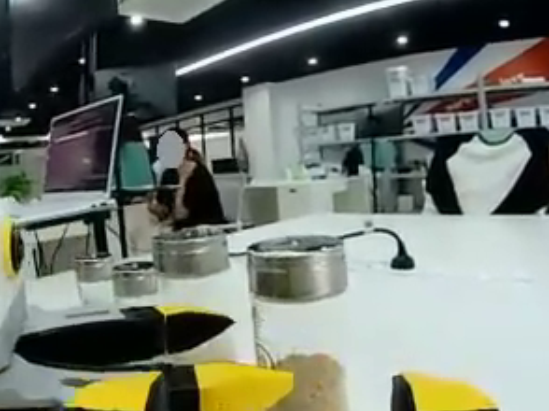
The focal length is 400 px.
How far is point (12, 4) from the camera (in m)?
0.933
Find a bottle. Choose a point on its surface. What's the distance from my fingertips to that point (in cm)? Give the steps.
Where the fingertips would meet: pixel (312, 363), depth: about 12.8 cm
Bottle: pixel (303, 361), depth: about 19.6 cm
Forward = object depth - fingertip depth = 19.6 - 12.8 = 6.8 cm
Right of the fingertips: about 0.1 cm
Down from the fingertips: about 2.9 cm
Distance = sqrt(forward^2 + right^2 + down^2) = sqrt(6.8^2 + 0.1^2 + 2.9^2) = 7.4 cm
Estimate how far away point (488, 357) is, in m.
0.279
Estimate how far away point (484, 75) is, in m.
4.674
